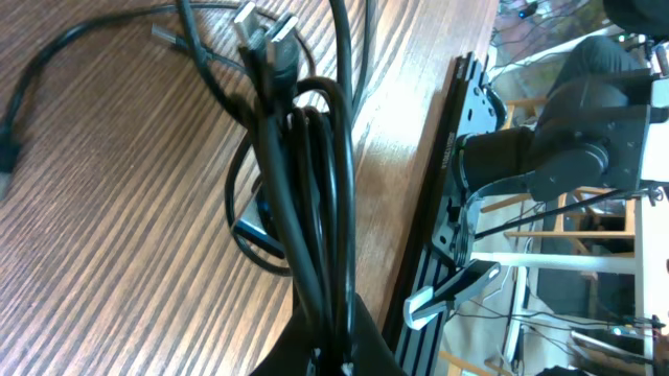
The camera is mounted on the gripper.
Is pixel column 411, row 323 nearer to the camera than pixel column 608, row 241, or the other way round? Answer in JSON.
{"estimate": "pixel column 411, row 323"}
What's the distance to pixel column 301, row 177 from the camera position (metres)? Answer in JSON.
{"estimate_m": 0.079}
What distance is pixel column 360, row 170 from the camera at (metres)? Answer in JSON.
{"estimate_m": 0.286}
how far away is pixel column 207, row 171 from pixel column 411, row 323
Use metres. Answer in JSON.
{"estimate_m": 0.196}
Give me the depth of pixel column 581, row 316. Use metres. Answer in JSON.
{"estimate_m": 2.312}
